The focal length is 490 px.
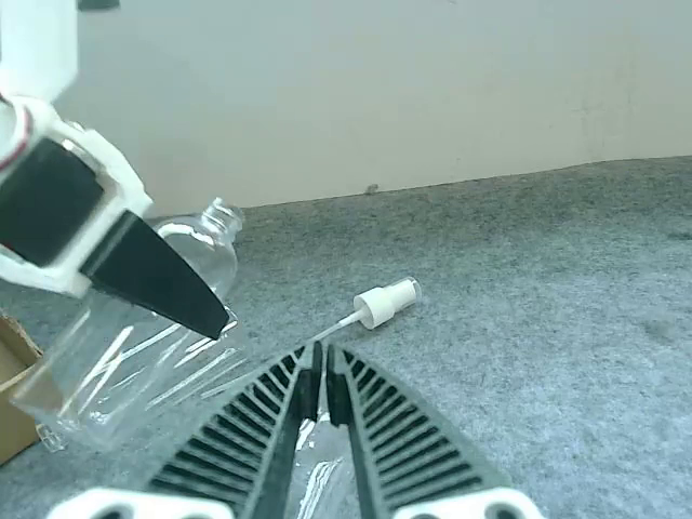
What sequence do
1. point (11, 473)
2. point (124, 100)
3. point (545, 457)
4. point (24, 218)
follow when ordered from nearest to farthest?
point (24, 218)
point (545, 457)
point (11, 473)
point (124, 100)

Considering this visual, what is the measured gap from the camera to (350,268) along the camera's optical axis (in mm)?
367

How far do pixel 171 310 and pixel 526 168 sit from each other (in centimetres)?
38.0

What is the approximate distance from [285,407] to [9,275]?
8.6cm

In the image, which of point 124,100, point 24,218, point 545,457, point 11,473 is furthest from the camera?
point 124,100

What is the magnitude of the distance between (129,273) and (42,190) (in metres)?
0.032

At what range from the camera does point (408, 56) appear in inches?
15.74

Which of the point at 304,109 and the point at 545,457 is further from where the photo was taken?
the point at 304,109

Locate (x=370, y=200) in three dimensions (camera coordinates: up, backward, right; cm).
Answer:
(5.5, -44.9, 1.1)

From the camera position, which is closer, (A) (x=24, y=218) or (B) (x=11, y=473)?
(A) (x=24, y=218)

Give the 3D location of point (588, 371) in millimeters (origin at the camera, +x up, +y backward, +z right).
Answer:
(-60, -261, 123)

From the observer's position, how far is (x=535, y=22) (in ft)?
1.267

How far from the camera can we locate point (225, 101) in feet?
1.377

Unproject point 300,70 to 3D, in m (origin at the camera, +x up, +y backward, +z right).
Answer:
(0.157, -0.406, -0.048)

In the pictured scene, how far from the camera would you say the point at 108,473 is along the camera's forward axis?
24.6 cm

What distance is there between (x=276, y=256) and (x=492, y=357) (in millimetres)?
192

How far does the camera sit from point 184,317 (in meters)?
0.168

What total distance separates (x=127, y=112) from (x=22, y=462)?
0.953 ft

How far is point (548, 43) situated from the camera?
39.6 cm

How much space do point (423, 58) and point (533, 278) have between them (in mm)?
202

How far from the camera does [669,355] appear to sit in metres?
0.264

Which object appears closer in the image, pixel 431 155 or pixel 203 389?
pixel 203 389

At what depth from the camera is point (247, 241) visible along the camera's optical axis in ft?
1.372
